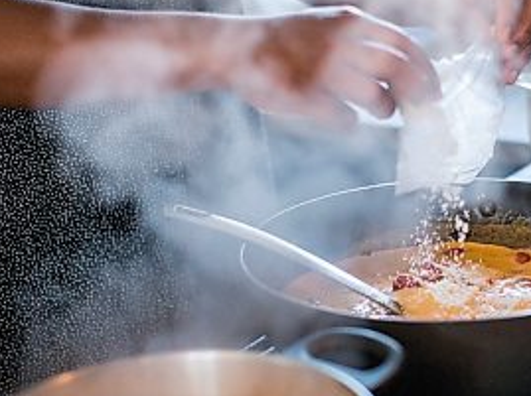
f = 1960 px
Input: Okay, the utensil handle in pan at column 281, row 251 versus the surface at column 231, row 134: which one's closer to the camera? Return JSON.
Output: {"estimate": "utensil handle in pan at column 281, row 251"}
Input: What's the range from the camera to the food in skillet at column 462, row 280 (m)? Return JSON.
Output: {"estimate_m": 1.51}
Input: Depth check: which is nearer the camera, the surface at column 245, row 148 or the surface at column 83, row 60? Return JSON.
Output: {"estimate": "surface at column 83, row 60"}
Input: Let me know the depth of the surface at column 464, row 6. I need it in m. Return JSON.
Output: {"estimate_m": 1.62}
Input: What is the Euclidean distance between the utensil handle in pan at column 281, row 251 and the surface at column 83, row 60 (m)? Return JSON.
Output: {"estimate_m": 0.20}
